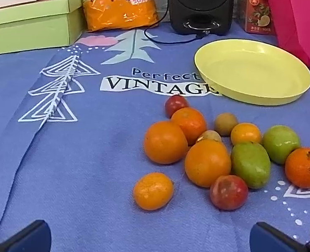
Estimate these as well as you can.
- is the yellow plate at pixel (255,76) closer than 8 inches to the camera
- no
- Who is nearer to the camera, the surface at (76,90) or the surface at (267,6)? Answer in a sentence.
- Out of the surface at (76,90) and the surface at (267,6), closest to the camera is the surface at (76,90).
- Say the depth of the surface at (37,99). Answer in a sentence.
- The distance between the lens and the surface at (37,99) is 16.3 inches.
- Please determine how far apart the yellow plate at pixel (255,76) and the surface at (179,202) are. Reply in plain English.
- Straight-line distance, the yellow plate at pixel (255,76) to the surface at (179,202): 11.0 inches.
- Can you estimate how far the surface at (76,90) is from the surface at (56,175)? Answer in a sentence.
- The real-world distance between the surface at (56,175) and the surface at (76,90) is approximately 6.7 inches.
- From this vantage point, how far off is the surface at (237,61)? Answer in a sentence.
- Looking through the camera, the surface at (237,61) is about 19.8 inches away.
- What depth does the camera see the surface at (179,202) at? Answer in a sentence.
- Relative to the camera, the surface at (179,202) sits at a depth of 10.5 inches.
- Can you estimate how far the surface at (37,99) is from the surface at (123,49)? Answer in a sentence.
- The real-world distance between the surface at (123,49) and the surface at (37,99) is approximately 7.8 inches.
